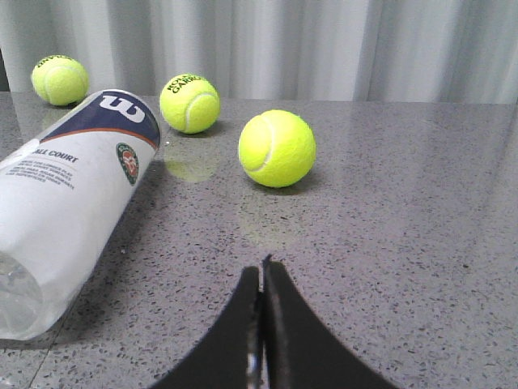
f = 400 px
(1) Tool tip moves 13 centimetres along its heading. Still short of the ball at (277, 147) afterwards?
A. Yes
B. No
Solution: A
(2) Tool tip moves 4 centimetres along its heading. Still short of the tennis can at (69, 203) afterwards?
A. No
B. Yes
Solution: B
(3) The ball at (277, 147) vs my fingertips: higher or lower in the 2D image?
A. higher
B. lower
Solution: A
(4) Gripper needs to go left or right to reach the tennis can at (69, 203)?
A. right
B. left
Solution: B
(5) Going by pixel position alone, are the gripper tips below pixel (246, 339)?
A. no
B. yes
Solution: A
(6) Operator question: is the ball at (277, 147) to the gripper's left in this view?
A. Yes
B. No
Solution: B
